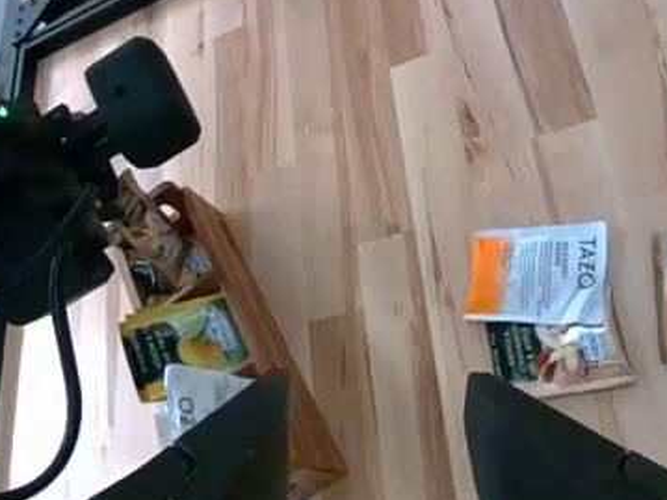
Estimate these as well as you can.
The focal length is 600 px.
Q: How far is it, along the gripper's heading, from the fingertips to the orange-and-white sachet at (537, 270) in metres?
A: The orange-and-white sachet at (537, 270) is 0.259 m ahead.
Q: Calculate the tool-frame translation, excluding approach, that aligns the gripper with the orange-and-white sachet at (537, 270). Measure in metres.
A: Move 0.114 m to the right and 0.055 m down.
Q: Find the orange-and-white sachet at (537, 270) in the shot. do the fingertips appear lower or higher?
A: In the shot, the fingertips appear lower than the orange-and-white sachet at (537, 270).
